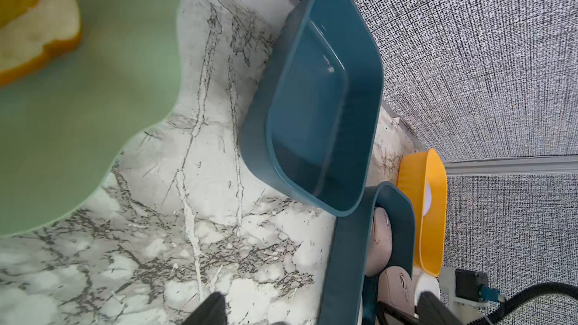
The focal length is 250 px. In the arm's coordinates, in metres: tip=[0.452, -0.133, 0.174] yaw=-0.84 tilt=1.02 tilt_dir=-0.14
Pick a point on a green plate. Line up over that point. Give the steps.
Green plate: pixel (42, 136)
Going straight down, the gripper lands at: (161, 247)
Offset right in the image ≈ -0.070 m
Offset up in the image ≈ 0.068 m
Image right, in the arm's axes = (cos(yaw), sin(yaw)) = (cos(-0.84), sin(-0.84)) = (0.667, -0.745)
Image up, in the arm's axes = (-sin(yaw), cos(yaw)) = (0.745, 0.667)
Move = offset right · image right + offset up · image up = -0.070 · (0.667, -0.745) + 0.068 · (0.745, 0.667) = (0.004, 0.098) m
Goal = tip + move = (0.452, -0.133) + (0.004, 0.098) = (0.456, -0.035) m
Length of the move = √(0.004² + 0.098²) = 0.098 m
Lined up to begin with (within 0.02 m)? 0.098 ≥ 0.02, so no
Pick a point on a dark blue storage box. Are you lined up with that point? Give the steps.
Dark blue storage box: pixel (308, 130)
Going straight down, the gripper lands at: (161, 247)
Offset right in the image ≈ 0.165 m
Offset up in the image ≈ 0.115 m
Image right, in the arm's axes = (cos(yaw), sin(yaw)) = (cos(-0.84), sin(-0.84)) = (0.667, -0.745)
Image up, in the arm's axes = (-sin(yaw), cos(yaw)) = (0.745, 0.667)
Move = offset right · image right + offset up · image up = 0.165 · (0.667, -0.745) + 0.115 · (0.745, 0.667) = (0.196, -0.046) m
Goal = tip + move = (0.452, -0.133) + (0.196, -0.046) = (0.648, -0.179) m
Length of the move = √(0.196² + (-0.046)²) = 0.201 m
Lined up (within 0.02 m)? 0.201 ≥ 0.02, so no
